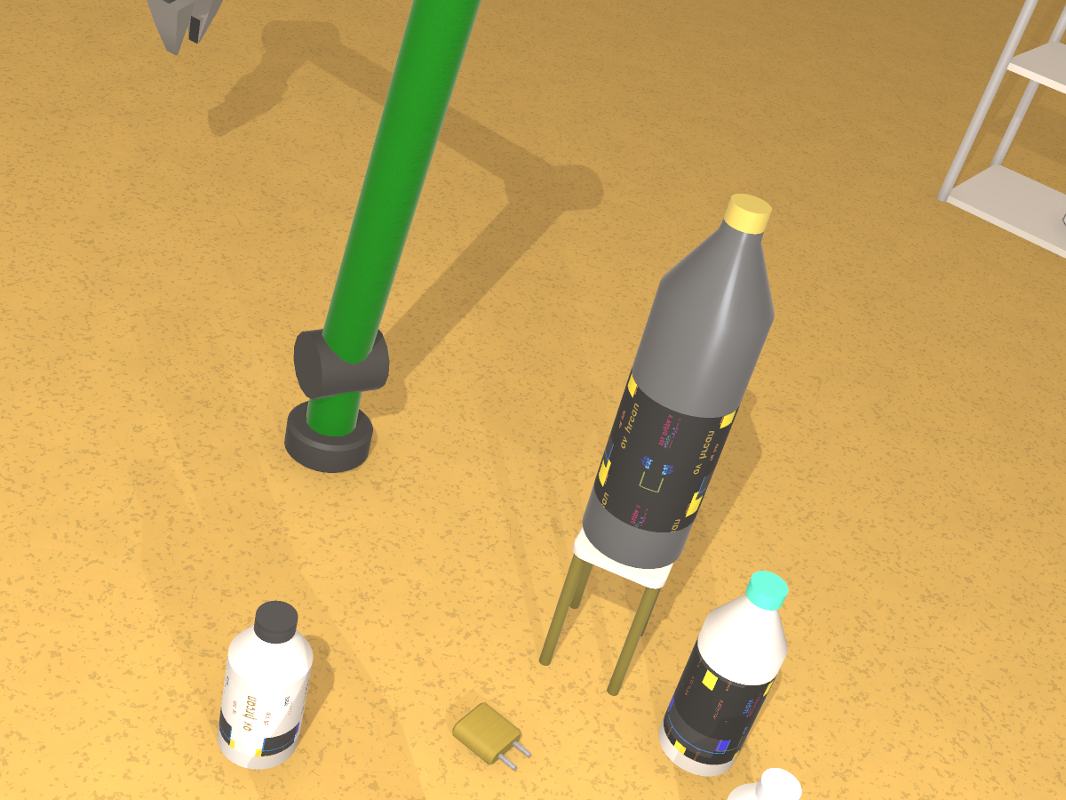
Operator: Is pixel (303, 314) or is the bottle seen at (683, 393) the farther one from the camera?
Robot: Pixel (303, 314).
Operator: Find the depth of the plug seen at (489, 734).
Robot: About 99.0 centimeters.
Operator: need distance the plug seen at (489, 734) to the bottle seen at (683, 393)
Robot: About 32.0 centimeters.
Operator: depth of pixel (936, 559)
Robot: About 134.9 centimeters.
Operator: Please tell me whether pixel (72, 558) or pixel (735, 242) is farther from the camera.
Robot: Pixel (72, 558).
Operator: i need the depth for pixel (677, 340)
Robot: About 89.4 centimeters.
